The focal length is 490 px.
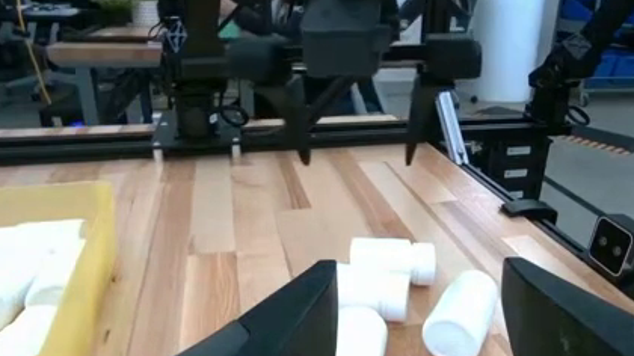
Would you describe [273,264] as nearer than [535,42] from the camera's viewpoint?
Yes

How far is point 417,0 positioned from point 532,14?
3.083 metres

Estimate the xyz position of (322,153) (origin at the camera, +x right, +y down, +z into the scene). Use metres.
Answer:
(0.010, -0.037, 0.752)

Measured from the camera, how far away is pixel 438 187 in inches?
24.39

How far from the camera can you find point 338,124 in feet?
2.671

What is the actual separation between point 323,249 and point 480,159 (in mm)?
442

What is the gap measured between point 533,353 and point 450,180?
1.917 ft

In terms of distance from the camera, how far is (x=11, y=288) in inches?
14.41

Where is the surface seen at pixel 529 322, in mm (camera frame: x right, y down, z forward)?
(39, 27, 85)

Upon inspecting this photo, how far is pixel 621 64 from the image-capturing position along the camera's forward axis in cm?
354.7

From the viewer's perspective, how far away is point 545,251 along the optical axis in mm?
463

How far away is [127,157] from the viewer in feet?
2.428

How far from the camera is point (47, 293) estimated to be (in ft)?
1.175

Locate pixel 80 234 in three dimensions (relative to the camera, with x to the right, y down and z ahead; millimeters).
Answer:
(-200, 49, 444)

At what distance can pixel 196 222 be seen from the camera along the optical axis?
0.540 m

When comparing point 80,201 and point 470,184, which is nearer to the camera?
point 80,201

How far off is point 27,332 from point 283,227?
0.258 m

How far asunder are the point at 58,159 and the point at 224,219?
327mm

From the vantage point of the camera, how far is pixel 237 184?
63.6 centimetres

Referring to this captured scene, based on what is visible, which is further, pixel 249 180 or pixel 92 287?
pixel 249 180

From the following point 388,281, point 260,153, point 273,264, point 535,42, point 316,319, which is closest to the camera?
point 316,319

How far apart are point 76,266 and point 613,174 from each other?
9.729 feet

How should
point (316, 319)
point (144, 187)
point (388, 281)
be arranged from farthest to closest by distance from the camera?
1. point (144, 187)
2. point (388, 281)
3. point (316, 319)
